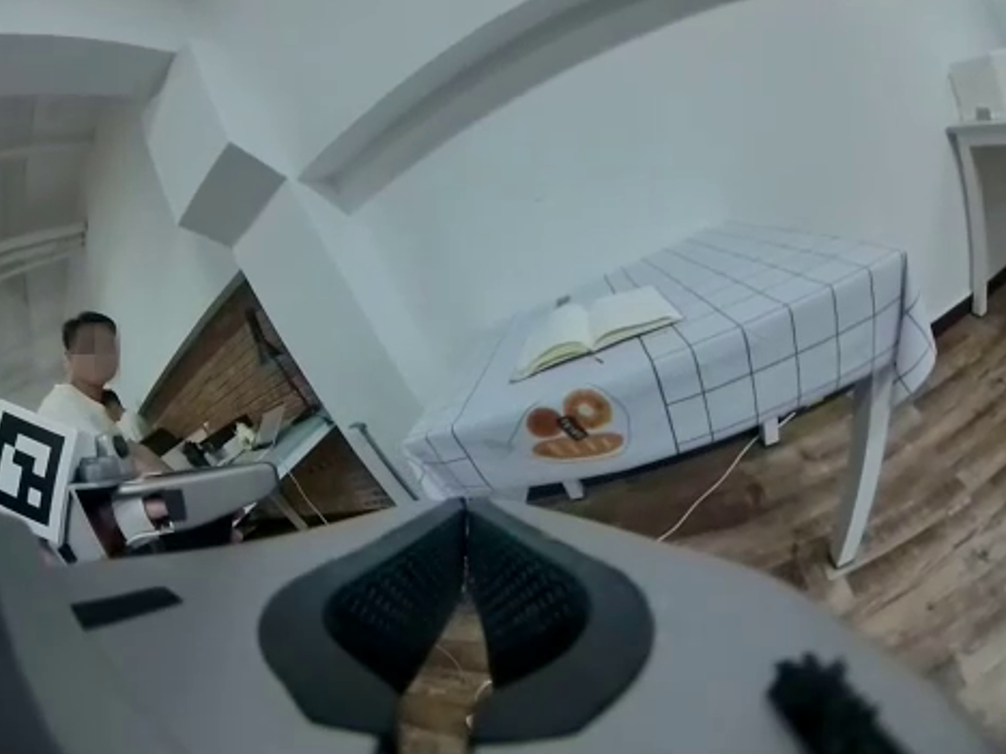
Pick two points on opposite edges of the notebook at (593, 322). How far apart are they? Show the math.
True size ≈ 28.1 cm
Opposite edges: (520, 350), (663, 297)
Size in the image = √((663 - 520)² + (350 - 297)²) = 153 px
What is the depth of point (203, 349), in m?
1.542
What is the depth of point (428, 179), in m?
0.922
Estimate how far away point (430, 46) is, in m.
0.641
